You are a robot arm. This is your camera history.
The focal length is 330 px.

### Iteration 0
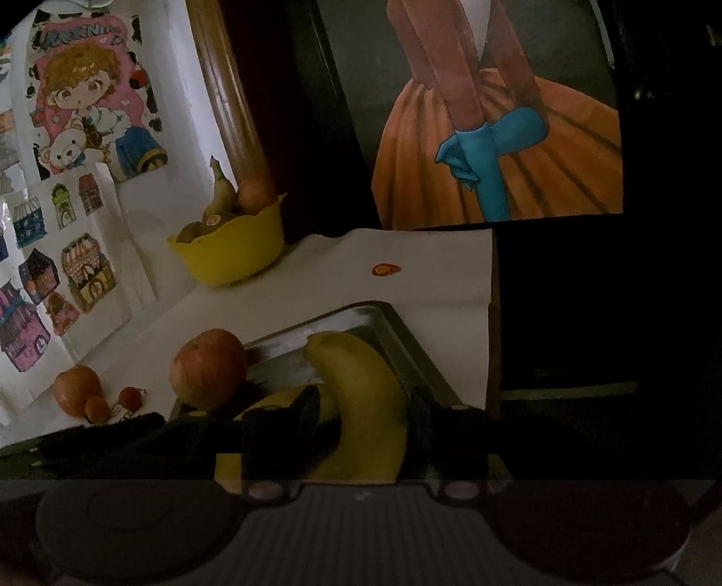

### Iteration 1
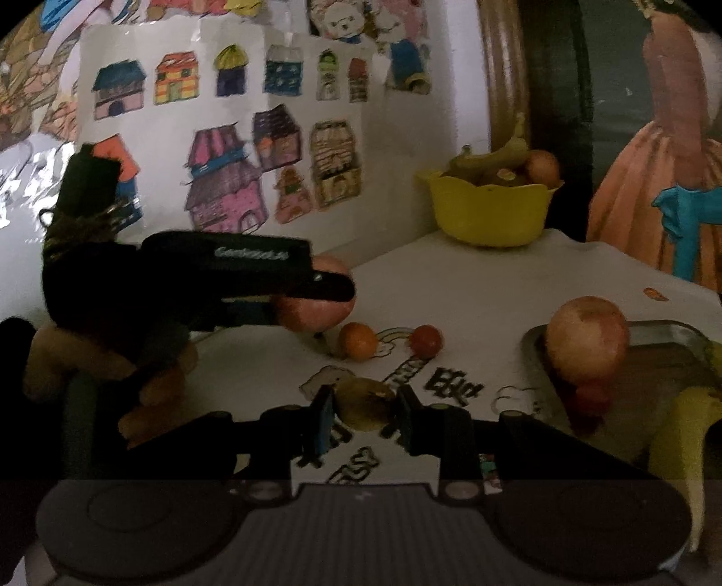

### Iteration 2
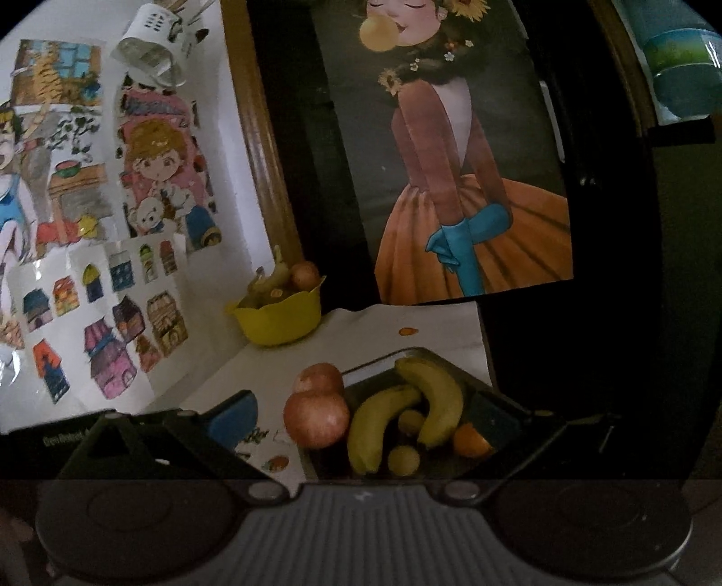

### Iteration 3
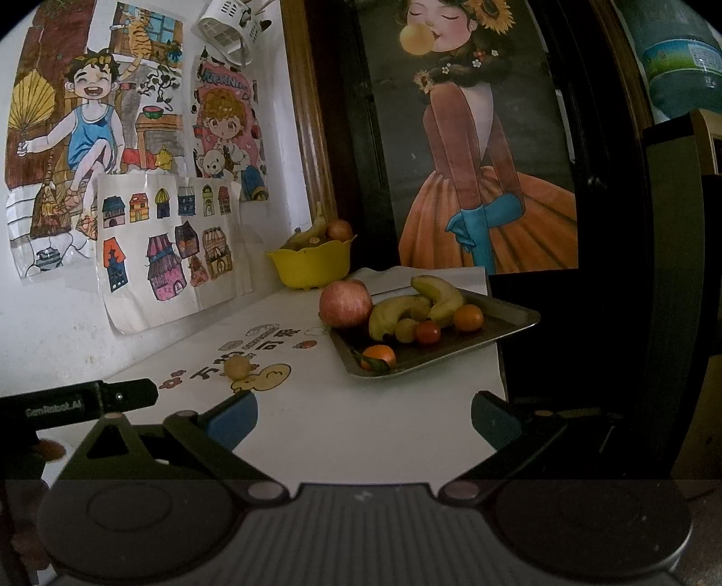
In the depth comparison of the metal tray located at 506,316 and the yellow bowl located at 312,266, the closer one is the metal tray.
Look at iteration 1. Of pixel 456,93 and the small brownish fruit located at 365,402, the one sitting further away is pixel 456,93.
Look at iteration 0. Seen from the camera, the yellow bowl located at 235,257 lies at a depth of 45 cm.
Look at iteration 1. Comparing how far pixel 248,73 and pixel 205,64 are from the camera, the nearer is pixel 205,64.
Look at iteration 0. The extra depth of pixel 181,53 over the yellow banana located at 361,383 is 27 cm.
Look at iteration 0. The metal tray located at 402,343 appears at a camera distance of 23 cm.
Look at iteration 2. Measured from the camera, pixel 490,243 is 87 cm away.
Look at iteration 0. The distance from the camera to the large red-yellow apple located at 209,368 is 22 cm.
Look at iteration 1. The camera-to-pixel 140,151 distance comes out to 20 cm.
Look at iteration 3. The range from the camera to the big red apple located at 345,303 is 39 cm.
